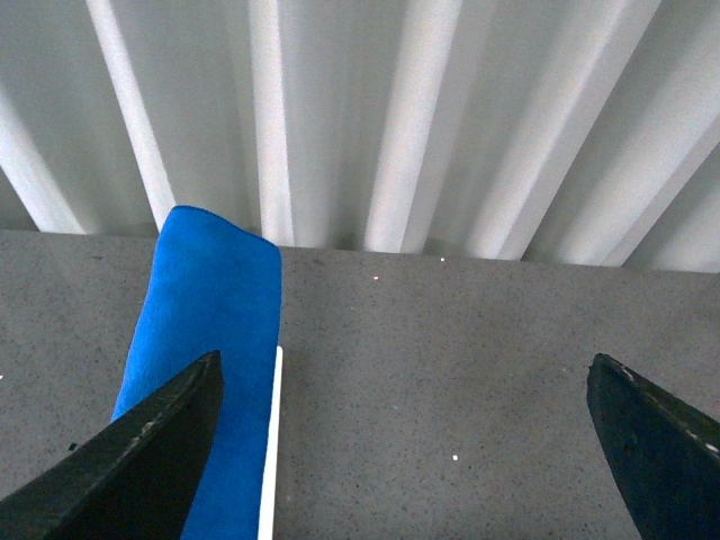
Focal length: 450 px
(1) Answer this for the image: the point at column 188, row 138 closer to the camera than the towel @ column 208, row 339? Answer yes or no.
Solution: no
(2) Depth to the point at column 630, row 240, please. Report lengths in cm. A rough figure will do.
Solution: 64
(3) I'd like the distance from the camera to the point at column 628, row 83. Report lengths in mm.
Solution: 493
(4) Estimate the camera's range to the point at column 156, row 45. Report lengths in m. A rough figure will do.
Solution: 0.42
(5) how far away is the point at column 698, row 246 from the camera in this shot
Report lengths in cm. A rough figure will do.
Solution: 66
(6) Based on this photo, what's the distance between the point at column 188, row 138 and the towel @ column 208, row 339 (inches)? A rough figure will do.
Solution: 11
